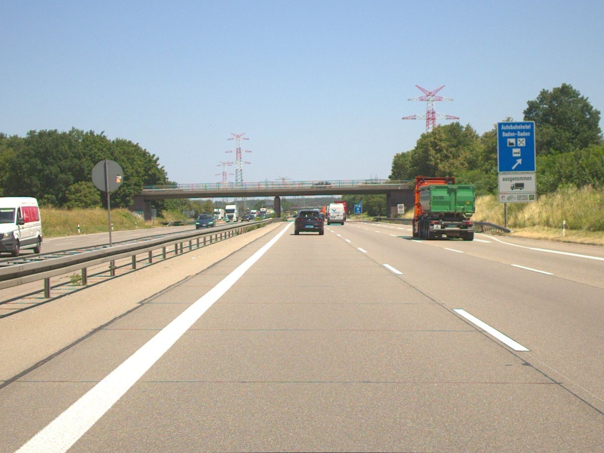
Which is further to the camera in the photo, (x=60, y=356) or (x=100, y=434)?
(x=60, y=356)

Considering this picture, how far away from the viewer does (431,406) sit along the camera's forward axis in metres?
10.1

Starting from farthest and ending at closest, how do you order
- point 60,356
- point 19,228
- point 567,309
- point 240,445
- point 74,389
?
point 19,228, point 567,309, point 60,356, point 74,389, point 240,445

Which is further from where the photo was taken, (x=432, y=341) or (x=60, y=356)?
(x=432, y=341)

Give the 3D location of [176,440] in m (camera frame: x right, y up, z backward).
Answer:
(-0.84, -1.41, -8.60)

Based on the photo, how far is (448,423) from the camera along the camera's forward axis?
31.0 feet

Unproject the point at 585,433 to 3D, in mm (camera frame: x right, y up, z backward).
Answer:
(1940, -1409, -8836)

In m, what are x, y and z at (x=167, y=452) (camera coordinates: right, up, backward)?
(-0.85, -1.42, -8.20)

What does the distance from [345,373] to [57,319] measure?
7.15 meters

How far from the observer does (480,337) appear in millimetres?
15726

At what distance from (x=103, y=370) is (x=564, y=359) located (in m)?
4.75

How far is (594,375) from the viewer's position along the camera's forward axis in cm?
1224

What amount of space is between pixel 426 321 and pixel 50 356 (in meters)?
6.38

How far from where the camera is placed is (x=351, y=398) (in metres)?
10.5

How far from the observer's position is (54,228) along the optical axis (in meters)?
60.0

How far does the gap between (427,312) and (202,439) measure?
37.8 ft

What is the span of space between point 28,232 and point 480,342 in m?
42.5

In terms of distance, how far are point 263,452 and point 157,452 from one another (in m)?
0.68

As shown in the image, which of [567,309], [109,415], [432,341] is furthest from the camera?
[567,309]

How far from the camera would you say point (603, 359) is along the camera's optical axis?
13.5m

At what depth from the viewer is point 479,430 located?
904cm

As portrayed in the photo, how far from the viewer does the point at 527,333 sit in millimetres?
16268
